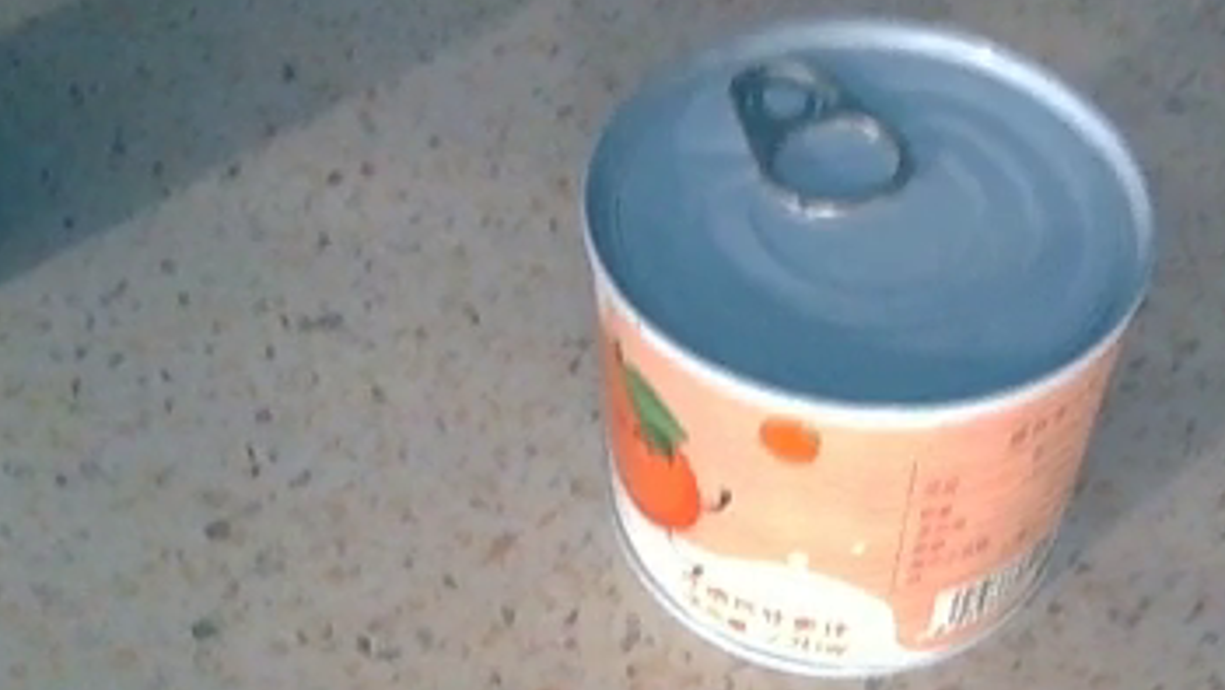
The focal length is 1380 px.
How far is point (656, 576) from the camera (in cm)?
20.0
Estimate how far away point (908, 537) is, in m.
0.174
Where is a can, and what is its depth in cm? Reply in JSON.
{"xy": [866, 236], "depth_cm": 17.6}
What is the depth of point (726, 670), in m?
0.198
